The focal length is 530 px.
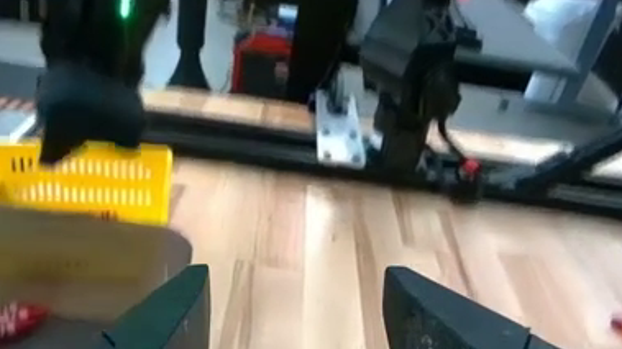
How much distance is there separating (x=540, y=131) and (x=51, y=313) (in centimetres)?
305.4

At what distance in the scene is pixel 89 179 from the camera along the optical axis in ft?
1.442

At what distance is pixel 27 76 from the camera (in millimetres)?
2649

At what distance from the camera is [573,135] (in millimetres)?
3050

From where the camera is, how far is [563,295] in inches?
18.13

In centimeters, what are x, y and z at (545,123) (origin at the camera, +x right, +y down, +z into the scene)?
(129.8, -28.1, 314.0)

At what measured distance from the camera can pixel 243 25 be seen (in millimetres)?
2923

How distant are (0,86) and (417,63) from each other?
2.619 meters

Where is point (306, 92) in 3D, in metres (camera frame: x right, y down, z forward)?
(-0.011, -0.135, 0.892)

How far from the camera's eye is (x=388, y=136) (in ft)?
1.819

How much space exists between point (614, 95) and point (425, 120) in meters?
3.515

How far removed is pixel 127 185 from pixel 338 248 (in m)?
0.190

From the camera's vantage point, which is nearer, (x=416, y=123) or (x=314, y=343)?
(x=314, y=343)

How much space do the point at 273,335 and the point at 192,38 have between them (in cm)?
242.0

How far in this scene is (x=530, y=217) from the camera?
0.564 m

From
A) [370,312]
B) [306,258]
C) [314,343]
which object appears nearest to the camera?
[314,343]

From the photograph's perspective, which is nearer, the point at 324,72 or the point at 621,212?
the point at 621,212

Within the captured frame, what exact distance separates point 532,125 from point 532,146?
101.44 inches

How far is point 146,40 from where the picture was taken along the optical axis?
326 millimetres

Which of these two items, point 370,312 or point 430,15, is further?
point 430,15

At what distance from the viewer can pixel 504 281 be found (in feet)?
1.522

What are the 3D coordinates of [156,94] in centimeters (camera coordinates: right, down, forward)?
(-19.8, -10.3, 66.6)

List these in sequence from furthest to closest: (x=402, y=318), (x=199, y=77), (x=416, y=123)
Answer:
(x=199, y=77)
(x=416, y=123)
(x=402, y=318)
